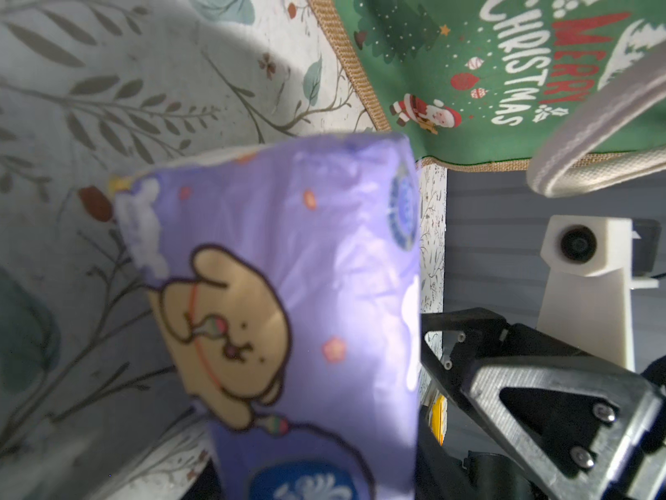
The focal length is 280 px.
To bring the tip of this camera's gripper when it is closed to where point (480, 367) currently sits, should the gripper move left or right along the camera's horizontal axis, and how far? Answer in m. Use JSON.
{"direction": "right", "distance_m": 0.060}

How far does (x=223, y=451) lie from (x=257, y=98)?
12.1 centimetres

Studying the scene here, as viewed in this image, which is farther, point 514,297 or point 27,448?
point 514,297

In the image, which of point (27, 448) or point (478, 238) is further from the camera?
point (478, 238)

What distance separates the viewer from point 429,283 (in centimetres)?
47.5

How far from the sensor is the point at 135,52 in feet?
0.264

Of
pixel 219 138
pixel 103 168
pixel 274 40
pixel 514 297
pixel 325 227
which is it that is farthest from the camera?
pixel 514 297

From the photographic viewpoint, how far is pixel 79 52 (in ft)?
0.229

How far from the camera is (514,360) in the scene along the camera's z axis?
0.381ft

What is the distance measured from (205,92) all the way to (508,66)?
0.566 feet

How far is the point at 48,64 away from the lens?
0.065 metres

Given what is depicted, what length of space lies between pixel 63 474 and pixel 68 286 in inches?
1.80

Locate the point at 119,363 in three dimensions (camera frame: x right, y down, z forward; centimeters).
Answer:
(-6.3, 3.1, 8.1)

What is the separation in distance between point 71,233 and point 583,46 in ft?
0.749

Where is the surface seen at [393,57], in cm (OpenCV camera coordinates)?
(4.3, -12.9, 20.2)

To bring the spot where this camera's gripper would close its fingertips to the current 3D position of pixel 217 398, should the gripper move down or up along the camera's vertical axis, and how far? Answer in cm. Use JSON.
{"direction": "up", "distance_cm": 2.2}

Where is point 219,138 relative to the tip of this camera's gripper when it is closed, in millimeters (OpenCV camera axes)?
(-42, -90, 11)

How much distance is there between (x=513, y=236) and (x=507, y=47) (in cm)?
50.2

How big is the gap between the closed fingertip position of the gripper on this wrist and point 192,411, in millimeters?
51

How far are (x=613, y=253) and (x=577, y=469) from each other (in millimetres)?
99

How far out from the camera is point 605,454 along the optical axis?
0.383 ft

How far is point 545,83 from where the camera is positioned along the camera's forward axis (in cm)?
17.5

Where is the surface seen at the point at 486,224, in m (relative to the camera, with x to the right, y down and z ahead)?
(0.322, -0.050, 0.596)

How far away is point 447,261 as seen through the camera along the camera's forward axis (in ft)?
2.090

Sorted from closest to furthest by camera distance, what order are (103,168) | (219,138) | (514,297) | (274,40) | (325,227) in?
1. (325,227)
2. (103,168)
3. (219,138)
4. (274,40)
5. (514,297)

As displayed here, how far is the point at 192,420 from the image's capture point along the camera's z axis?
0.103m

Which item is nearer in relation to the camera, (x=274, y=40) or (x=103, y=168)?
(x=103, y=168)
